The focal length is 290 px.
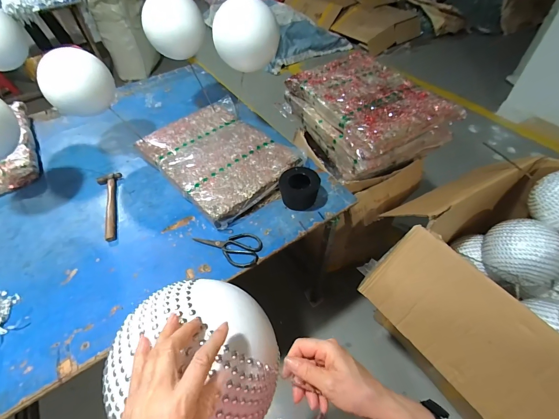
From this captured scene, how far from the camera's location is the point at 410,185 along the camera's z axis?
45.49 inches

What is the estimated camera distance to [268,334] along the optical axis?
36.3 centimetres

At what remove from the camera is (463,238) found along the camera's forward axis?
1.145m

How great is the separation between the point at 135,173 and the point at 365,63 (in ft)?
3.308

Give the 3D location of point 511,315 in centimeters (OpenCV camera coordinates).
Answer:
(53.5, 24.4, 66.4)

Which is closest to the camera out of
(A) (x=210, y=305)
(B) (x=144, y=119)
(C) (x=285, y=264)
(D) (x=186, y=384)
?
(D) (x=186, y=384)

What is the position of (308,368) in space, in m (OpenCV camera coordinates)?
(0.032, 0.175, 0.318)

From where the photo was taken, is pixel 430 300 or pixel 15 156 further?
pixel 15 156

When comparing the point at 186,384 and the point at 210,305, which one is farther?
the point at 210,305

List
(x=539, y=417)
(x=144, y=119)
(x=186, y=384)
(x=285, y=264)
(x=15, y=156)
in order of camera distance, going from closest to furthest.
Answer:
(x=186, y=384) → (x=539, y=417) → (x=15, y=156) → (x=144, y=119) → (x=285, y=264)

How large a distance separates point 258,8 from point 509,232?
3.363ft

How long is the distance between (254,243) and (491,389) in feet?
2.187

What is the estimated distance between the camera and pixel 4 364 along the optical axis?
0.618 metres

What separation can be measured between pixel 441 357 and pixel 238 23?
107.5cm

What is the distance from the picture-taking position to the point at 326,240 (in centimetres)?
104.0

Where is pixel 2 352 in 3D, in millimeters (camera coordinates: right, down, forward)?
(-606, 312, 632)

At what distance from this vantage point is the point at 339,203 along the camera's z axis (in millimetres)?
875

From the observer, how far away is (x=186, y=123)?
109.2 cm

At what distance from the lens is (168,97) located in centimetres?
137.9

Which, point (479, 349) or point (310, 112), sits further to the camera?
point (310, 112)

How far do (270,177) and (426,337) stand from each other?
612 mm

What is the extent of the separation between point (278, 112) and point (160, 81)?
68.2 cm

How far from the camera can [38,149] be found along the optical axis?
112.9 cm
